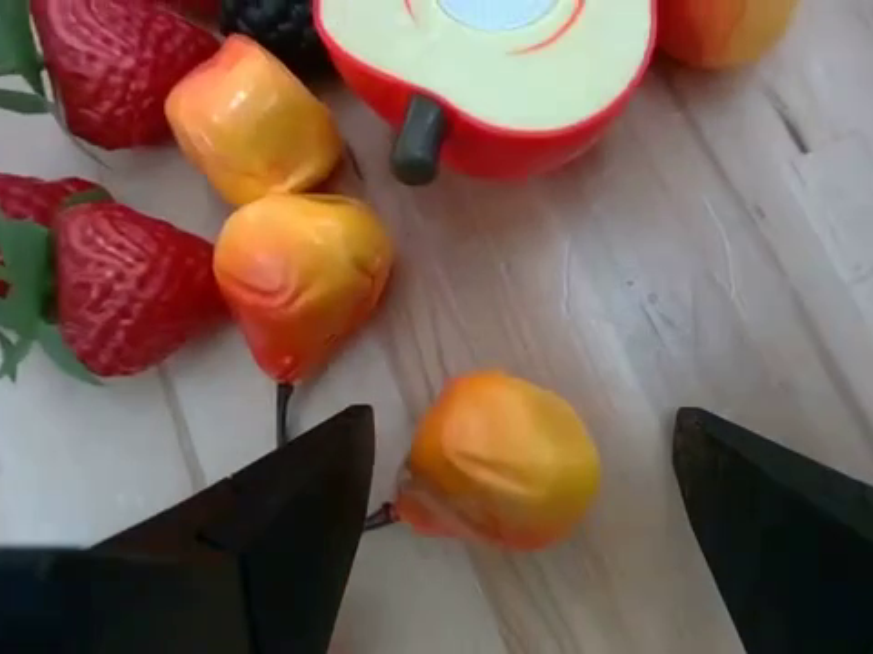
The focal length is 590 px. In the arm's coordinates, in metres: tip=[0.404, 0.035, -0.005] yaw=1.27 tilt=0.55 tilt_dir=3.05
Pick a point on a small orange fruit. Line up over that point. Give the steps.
Small orange fruit: pixel (497, 453)
Where the gripper would land: (528, 430)
Offset right in the image ≈ -0.004 m
Offset up in the image ≈ -0.003 m
Image right, in the arm's axes = (cos(yaw), sin(yaw)) = (cos(1.27), sin(1.27)) = (0.296, 0.955)
Image up, in the arm's axes = (-sin(yaw), cos(yaw)) = (-0.955, 0.296)
Move = offset right × image right + offset up × image up = -0.004 × (0.296, 0.955) + (-0.003) × (-0.955, 0.296) = (0.002, -0.005) m
Target = tip + move = (0.404, 0.035) + (0.002, -0.005) = (0.406, 0.030) m
Distance to move = √(0.002² + (-0.005)²) = 0.005 m
Already lined up (within 0.02 m)? 0.005 < 0.02, so yes
